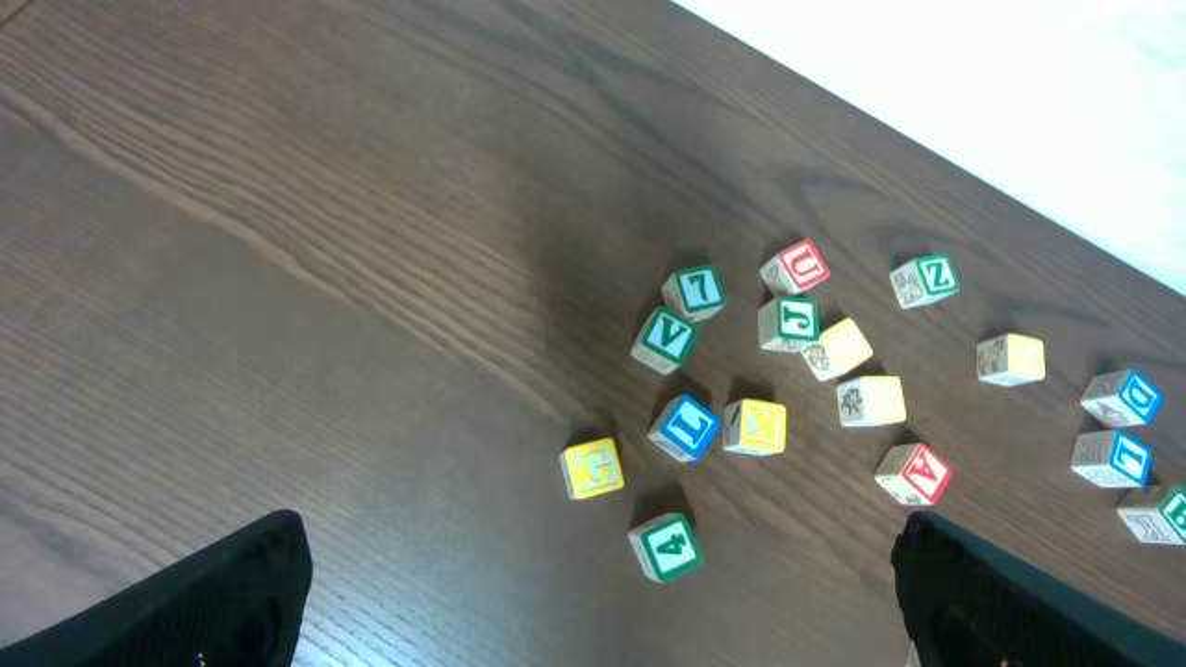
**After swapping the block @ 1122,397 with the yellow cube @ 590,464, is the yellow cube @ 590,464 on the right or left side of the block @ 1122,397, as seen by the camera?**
Right.

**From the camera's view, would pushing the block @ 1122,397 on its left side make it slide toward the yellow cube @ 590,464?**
No.

